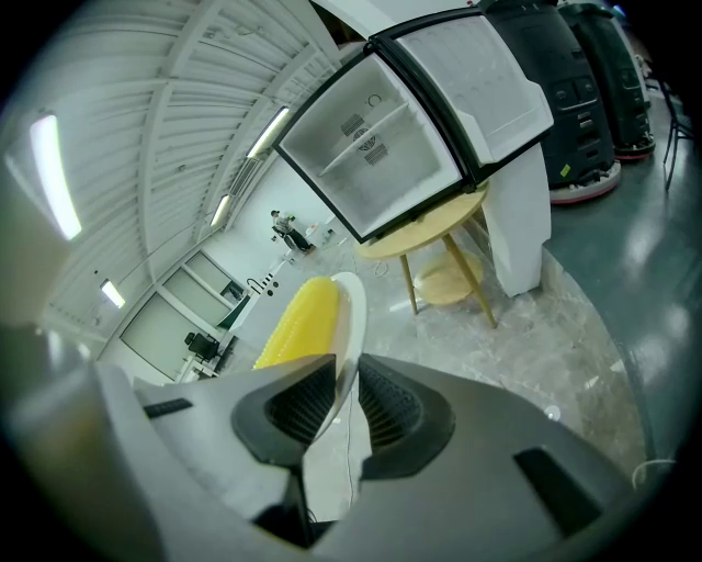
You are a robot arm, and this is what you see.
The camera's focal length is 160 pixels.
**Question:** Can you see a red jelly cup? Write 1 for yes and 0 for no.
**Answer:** 0

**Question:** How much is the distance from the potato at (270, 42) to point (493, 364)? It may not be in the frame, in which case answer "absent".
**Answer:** absent

**Question:** Where in the image can you see the corn? It may not be in the frame, in which case answer "absent".
**Answer:** (294, 324)

